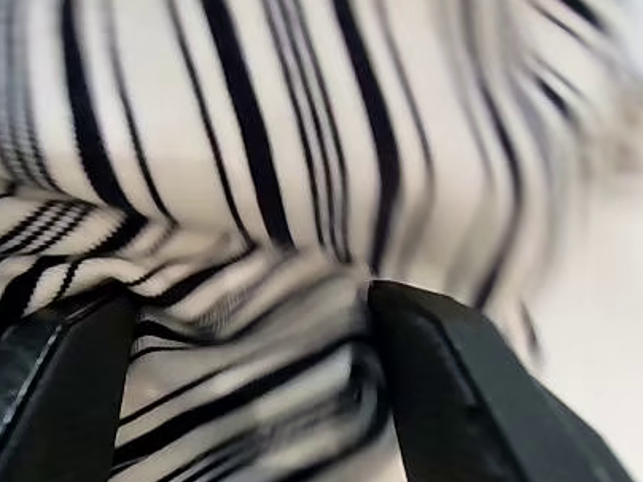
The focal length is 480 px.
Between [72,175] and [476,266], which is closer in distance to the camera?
[72,175]

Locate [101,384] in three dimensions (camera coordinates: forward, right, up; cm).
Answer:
(7.6, -3.7, -2.4)

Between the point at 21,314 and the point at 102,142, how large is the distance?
3.3 cm

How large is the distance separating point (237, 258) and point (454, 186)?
0.154 ft

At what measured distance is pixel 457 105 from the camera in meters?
0.109

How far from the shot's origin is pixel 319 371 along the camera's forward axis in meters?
0.100

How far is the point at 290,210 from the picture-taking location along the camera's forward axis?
0.308 ft

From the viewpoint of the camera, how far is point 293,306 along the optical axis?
0.324 feet

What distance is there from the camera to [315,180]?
9.4 centimetres

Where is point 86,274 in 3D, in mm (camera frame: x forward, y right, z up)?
(83, -43, -6)

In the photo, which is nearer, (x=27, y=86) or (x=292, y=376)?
(x=27, y=86)

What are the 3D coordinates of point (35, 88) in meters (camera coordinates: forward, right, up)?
(0.073, -0.045, 0.024)

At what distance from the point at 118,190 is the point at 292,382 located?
0.170 feet

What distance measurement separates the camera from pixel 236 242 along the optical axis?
9.4cm

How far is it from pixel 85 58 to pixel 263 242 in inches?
1.74

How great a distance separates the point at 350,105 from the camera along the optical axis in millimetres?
96

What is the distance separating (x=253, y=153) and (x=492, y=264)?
0.060 m

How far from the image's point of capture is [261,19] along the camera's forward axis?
0.086m

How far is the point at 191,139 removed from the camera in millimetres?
84

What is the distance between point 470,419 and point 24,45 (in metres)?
0.086
